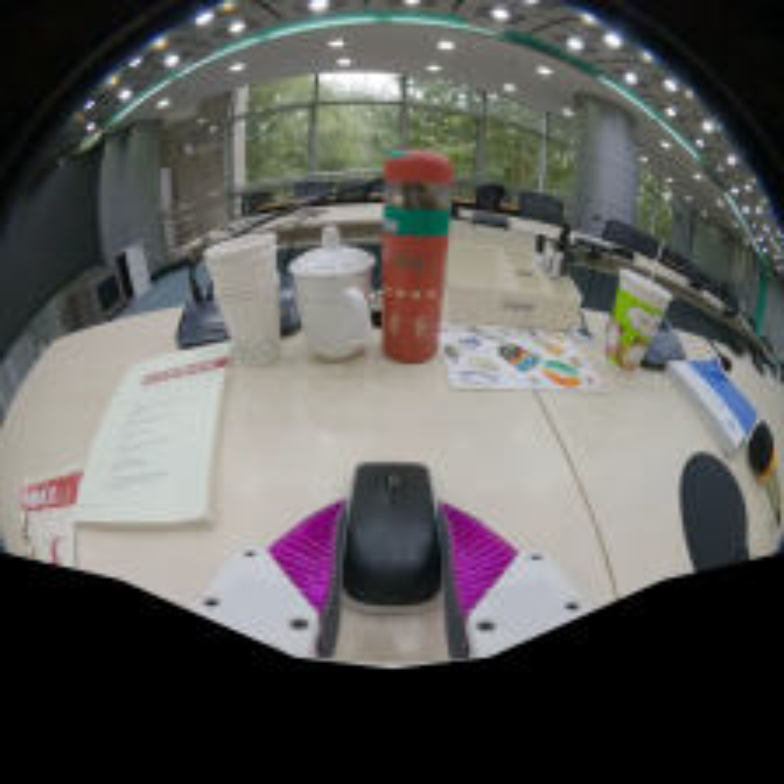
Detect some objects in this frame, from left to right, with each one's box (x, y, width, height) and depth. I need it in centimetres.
- white paper booklet: [77, 343, 154, 185]; 19.9 cm
- white paper cup: [206, 234, 70, 56]; 24.9 cm
- white paper cup: [217, 287, 63, 81]; 29.4 cm
- black office chair: [242, 192, 31, 25]; 346.2 cm
- white lidded mug: [290, 228, 84, 132]; 26.8 cm
- black office chair: [294, 182, 38, 18]; 333.8 cm
- red bottle: [382, 150, 70, 214]; 22.4 cm
- sticker sheet: [441, 326, 168, 66]; 35.7 cm
- beige storage box: [444, 242, 137, 87]; 42.8 cm
- black office chair: [476, 182, 32, 32]; 223.4 cm
- black office chair: [518, 189, 46, 39]; 236.6 cm
- green paper cup: [606, 270, 66, 101]; 27.9 cm

